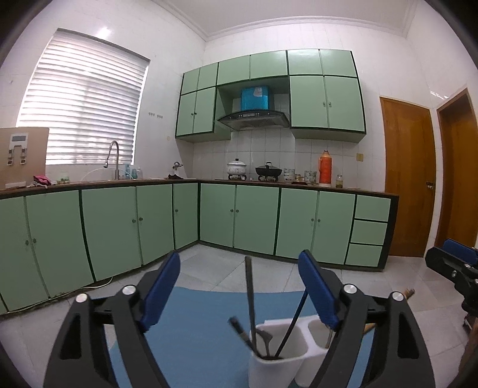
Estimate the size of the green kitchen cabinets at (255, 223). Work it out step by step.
Real size ~ 68.2 cm
Endpoints: (254, 251), (257, 186)
Size in pixels = sqrt((257 - 254)**2 + (251 - 186)**2) = 65 px
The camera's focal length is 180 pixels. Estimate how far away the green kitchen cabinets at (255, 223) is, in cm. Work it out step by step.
Depth = focal length * real size / size in pixels = 180 * 68.2 / 65 = 188.9 cm
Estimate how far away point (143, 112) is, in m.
1.761
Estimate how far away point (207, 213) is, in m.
2.084
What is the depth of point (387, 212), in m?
1.275
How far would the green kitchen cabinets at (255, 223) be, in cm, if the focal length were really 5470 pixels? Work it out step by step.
Depth = focal length * real size / size in pixels = 5470 * 68.2 / 65 = 5739.3 cm
